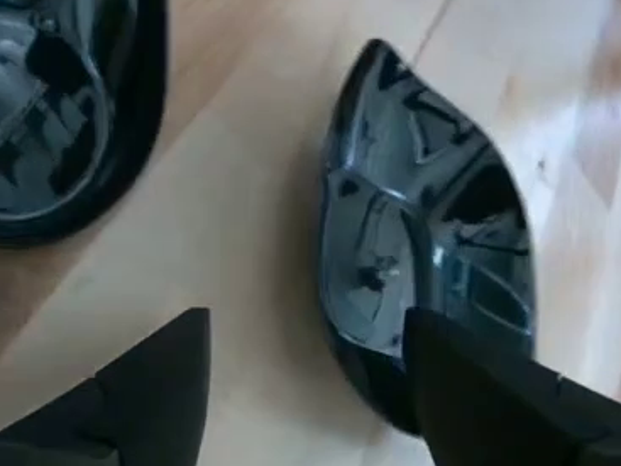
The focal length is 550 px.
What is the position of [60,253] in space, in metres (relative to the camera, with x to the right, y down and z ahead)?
(-0.048, 0.004, 0.101)

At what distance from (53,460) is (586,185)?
0.863 feet

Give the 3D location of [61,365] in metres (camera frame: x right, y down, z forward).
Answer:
(-0.046, 0.025, 0.098)

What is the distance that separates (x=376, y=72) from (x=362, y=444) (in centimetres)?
9.4

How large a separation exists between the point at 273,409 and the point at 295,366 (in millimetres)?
12

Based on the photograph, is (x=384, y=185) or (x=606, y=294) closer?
(x=384, y=185)

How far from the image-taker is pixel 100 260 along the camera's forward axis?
0.348ft

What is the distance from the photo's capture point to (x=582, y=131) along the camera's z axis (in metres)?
0.268

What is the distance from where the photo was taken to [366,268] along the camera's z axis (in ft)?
0.401

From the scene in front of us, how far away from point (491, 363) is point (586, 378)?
168 mm

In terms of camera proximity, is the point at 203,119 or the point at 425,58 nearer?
the point at 203,119

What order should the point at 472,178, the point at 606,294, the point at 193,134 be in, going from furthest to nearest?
the point at 606,294 → the point at 472,178 → the point at 193,134

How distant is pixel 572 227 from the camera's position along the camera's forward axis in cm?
24.1

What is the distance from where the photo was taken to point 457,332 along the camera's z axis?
0.096 m

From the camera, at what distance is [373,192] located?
12.9 cm

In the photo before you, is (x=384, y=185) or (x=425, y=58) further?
(x=425, y=58)

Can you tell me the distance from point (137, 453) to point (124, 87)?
7.4cm

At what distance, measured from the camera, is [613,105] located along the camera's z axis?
0.298m

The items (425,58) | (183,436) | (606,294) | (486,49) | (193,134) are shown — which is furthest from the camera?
(606,294)

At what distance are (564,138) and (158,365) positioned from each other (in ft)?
0.752

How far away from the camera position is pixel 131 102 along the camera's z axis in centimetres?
10.9

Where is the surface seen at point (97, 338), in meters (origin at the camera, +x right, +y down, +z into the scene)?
(-0.041, 0.020, 0.103)

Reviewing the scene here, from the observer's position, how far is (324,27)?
163mm
